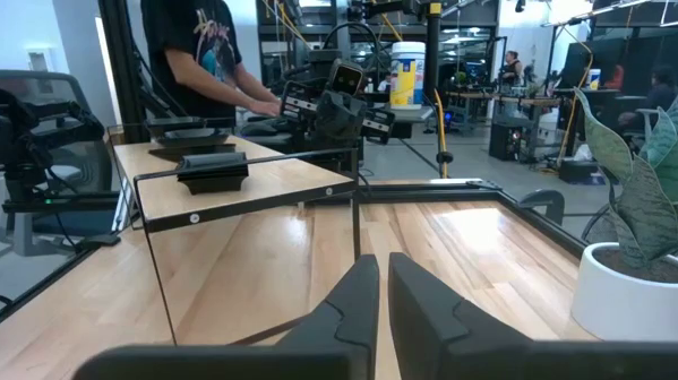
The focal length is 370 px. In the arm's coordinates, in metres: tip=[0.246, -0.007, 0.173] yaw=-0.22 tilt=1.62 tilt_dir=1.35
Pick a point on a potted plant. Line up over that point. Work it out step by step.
Potted plant: at (640, 286)
Where the gripper would land: below the image
Error right in the image ~ 0.256 m
Error up in the image ~ 0.195 m
Image right, in the arm's axes = (cos(yaw), sin(yaw)) = (cos(-0.22), sin(-0.22)) = (0.976, -0.218)
Image up, in the arm's axes = (-sin(yaw), cos(yaw)) = (0.218, 0.976)
Move = error right * image right + error up * image up = 0.256 * (0.976, -0.218) + 0.195 * (0.218, 0.976) = (0.292, 0.135) m
Goal = tip + move = (0.246, -0.007) + (0.292, 0.135) = (0.538, 0.128) m
Distance to move = sqrt(0.292**2 + 0.135**2) = 0.322 m
Lined up before the move (within 0.02 m)? 0.322 >= 0.02, so no
